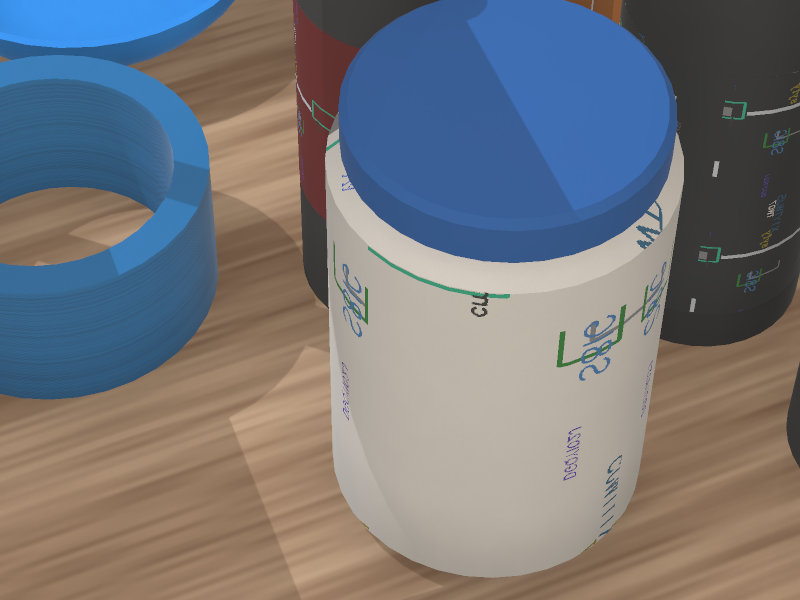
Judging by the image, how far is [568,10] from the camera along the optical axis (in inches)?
21.57

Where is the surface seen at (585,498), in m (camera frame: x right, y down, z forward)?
(0.050, 0.053, 0.590)

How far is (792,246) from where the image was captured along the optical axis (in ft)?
2.121

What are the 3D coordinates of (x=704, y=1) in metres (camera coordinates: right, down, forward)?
(0.079, -0.077, 0.568)

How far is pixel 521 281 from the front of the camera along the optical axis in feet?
1.685

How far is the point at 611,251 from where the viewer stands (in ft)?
1.702

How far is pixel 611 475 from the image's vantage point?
592mm

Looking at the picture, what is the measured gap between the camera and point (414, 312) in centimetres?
52.8

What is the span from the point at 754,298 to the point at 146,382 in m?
0.182

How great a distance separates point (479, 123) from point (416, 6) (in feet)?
0.197

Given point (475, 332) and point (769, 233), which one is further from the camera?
point (769, 233)

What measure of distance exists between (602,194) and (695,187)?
0.114 meters

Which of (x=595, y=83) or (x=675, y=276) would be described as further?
(x=675, y=276)

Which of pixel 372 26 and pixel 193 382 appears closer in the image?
pixel 372 26

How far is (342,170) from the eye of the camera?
534 mm

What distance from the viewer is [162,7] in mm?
757

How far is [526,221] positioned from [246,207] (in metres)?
0.215
